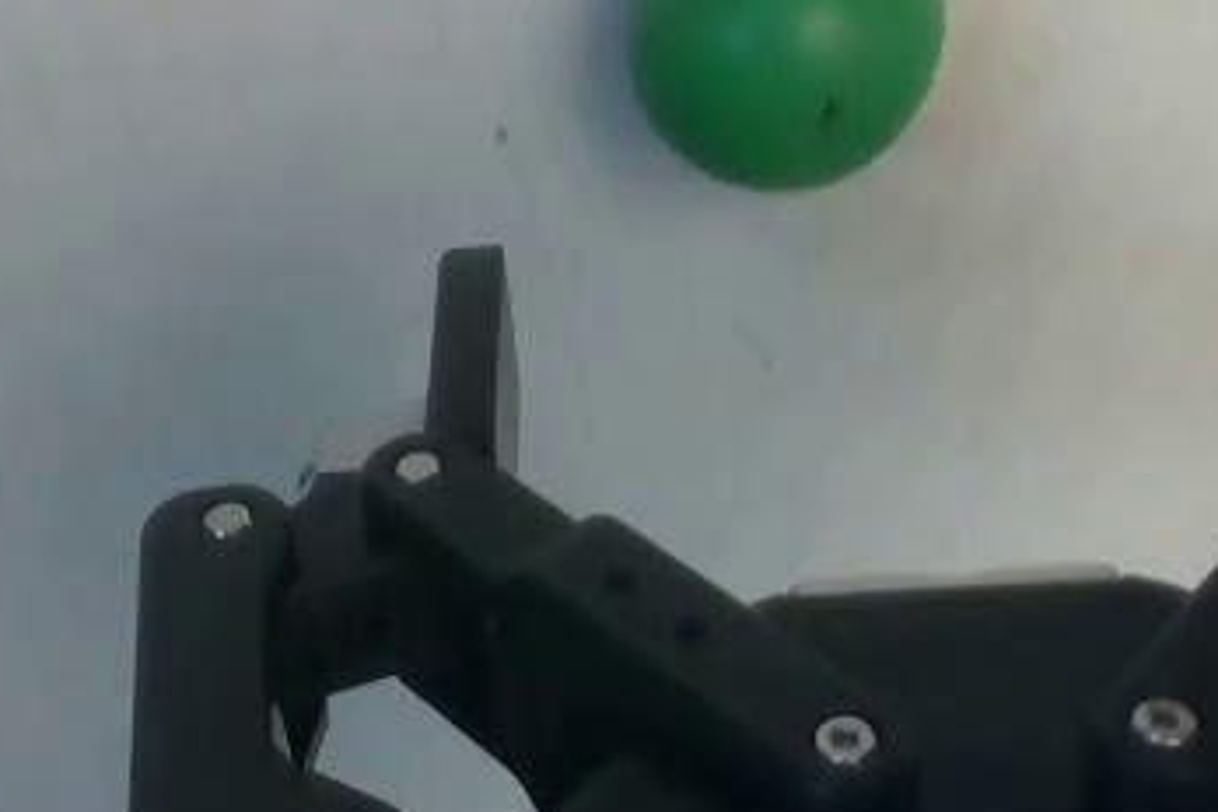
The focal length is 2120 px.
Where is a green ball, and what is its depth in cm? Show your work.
Position in the image: (785, 15)
Opposite edges: (628, 24), (943, 24)
Size in the image = 943 − 628 = 315 px
True size ≈ 4.3 cm
Distance from the camera = focal length × true size ÷ size in the image = 2120 × 4.3 ÷ 315 = 28.9 cm
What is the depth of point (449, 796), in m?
0.426
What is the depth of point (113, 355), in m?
0.360
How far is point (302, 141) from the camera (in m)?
0.334
